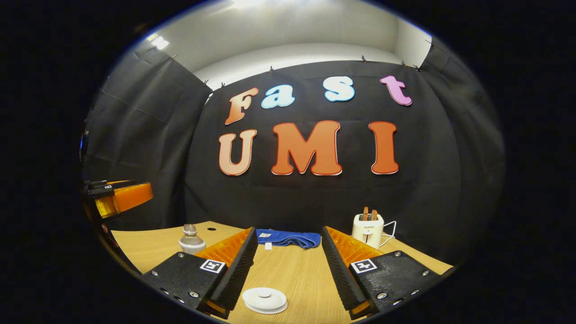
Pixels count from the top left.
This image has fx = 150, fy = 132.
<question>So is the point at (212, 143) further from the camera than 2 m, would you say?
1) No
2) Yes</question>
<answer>1</answer>
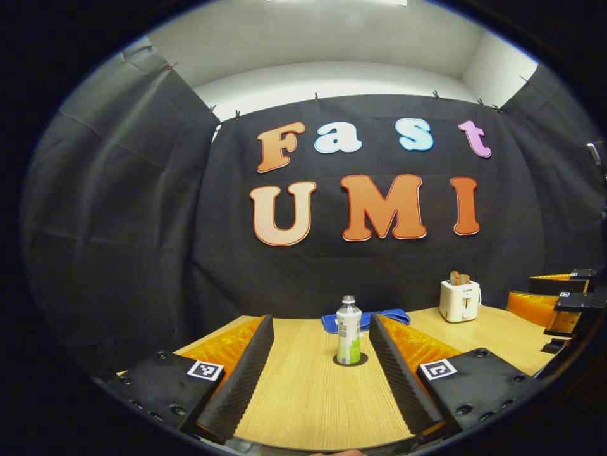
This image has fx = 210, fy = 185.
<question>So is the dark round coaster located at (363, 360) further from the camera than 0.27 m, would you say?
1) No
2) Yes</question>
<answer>2</answer>
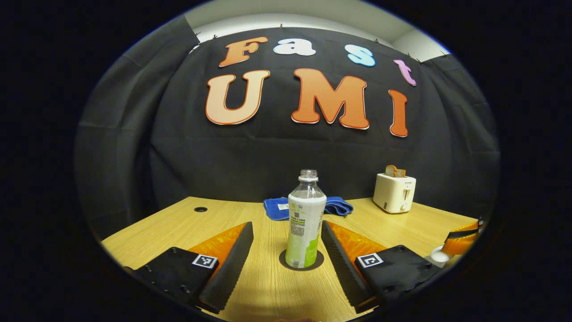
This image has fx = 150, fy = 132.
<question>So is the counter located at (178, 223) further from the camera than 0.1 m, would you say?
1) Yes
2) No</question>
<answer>1</answer>
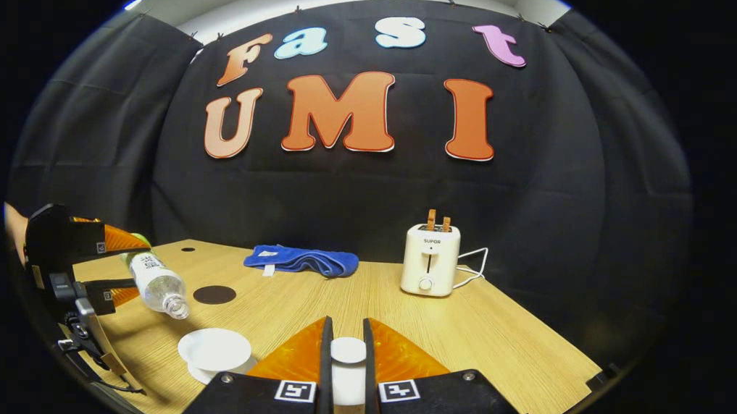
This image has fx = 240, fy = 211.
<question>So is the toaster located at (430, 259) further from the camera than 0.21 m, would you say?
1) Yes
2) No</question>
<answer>1</answer>
